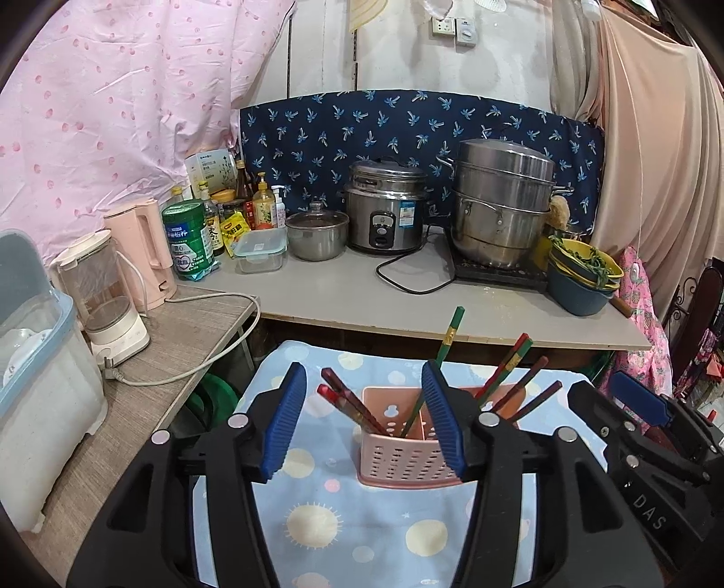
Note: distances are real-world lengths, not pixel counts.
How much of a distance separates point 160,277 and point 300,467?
20.21 inches

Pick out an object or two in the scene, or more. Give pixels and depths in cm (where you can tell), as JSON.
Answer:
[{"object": "grey worktop", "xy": [407, 299], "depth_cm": 63.1}, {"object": "stacked steamer", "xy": [502, 204], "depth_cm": 58.2}, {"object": "small lidded pot", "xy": [317, 231], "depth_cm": 74.1}, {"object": "pink basket", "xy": [410, 446], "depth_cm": 22.9}, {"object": "rice cooker", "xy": [387, 206], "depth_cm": 73.1}, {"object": "blue spotted cloth", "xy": [362, 534]}]

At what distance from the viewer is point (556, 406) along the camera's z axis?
387mm

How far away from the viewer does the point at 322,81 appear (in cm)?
87.4

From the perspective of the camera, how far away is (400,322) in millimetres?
557

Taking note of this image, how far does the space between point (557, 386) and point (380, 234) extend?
64.1 cm

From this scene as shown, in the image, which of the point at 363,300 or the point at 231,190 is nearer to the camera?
the point at 363,300

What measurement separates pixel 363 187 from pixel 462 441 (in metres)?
0.75

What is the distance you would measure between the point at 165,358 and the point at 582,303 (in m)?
0.93

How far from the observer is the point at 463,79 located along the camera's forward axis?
2.578ft

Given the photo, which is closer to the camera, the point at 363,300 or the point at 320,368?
the point at 320,368

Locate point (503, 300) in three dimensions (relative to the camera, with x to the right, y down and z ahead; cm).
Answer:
(35.4, 1.7, 63.7)

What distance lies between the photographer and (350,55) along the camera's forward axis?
2.623ft

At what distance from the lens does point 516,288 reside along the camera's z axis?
689 millimetres

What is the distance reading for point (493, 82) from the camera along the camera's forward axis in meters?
0.77

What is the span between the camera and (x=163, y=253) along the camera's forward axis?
0.47 metres

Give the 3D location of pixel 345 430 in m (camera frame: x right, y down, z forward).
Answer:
(-0.025, 0.202, 0.373)

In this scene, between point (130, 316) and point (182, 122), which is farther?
point (182, 122)
